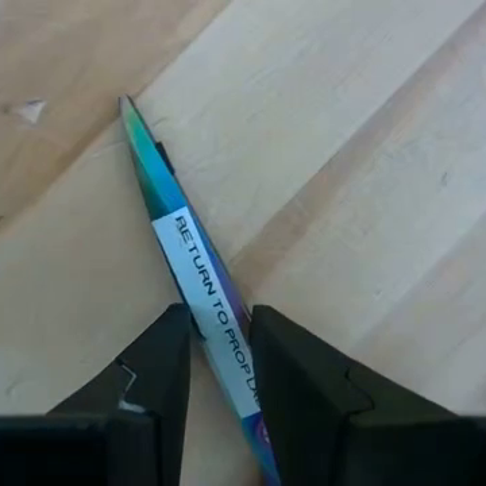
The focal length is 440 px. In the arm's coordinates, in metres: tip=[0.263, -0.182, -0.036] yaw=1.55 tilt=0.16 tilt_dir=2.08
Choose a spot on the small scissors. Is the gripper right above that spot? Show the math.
Small scissors: pixel (174, 230)
Where the gripper would land: (220, 323)
Error right in the image ≈ -0.013 m
Error up in the image ≈ 0.027 m
Image right, in the arm's axes = (cos(yaw), sin(yaw)) = (cos(1.55), sin(1.55)) = (0.021, 1.000)
Image up, in the arm's axes = (-sin(yaw), cos(yaw)) = (-1.000, 0.021)
Move = error right × image right + error up × image up = -0.013 × (0.021, 1.000) + 0.027 × (-1.000, 0.021) = (-0.027, -0.012) m
New position = tip + move = (0.263, -0.182) + (-0.027, -0.012) = (0.236, -0.194) m
Length of the move = √((-0.027)² + (-0.012)²) = 0.030 m
Lined up (within 0.02 m)? 0.030 ≥ 0.02, so no
